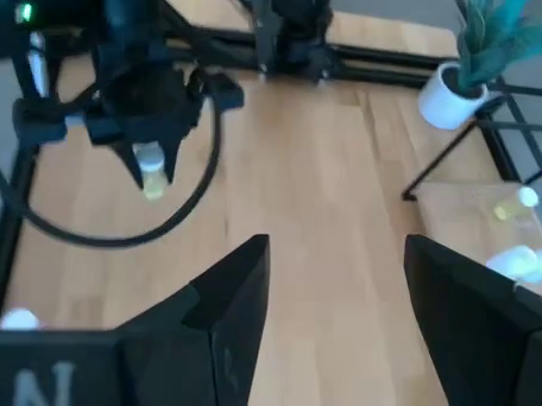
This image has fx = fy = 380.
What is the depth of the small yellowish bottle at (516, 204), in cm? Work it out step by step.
Real size ≈ 6.5 cm
Edge pixels: (497, 217), (535, 192)
Size in the image = √((535 - 497)² + (217 - 192)²) = 45 px
Depth = focal length × real size / size in the image = 380 × 6.5 / 45 = 54.9 cm
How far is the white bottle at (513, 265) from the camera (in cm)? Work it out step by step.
Real size ≈ 3.9 cm
Edge pixels: (506, 250), (520, 278)
Size in the image = √((520 - 506)² + (278 - 250)²) = 31 px
Depth = focal length × real size / size in the image = 380 × 3.9 / 31 = 47.8 cm
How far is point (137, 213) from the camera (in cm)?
48.4
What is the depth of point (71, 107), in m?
0.297
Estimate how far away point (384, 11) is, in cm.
236.9
